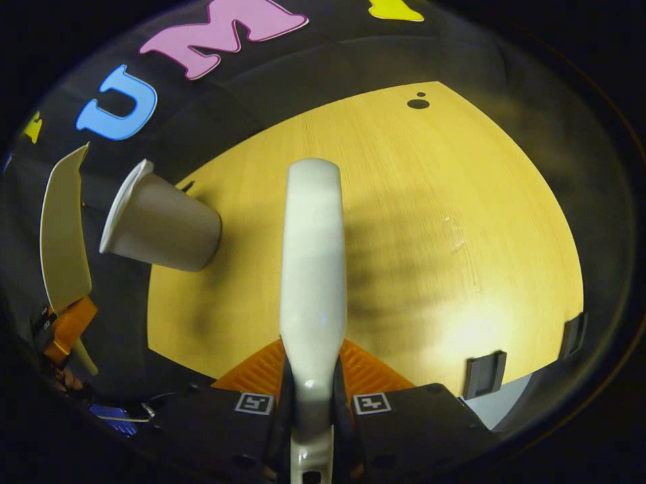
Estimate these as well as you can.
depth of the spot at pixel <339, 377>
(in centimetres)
About 8.5 centimetres.
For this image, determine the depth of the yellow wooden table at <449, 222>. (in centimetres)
Looks like 28.2 centimetres.
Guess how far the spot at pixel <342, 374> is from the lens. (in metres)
0.088 metres from the camera.
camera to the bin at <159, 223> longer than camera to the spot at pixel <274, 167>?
no
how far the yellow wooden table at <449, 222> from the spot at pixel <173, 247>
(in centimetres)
The distance is about 50.3 centimetres.
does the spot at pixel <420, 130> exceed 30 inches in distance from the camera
no
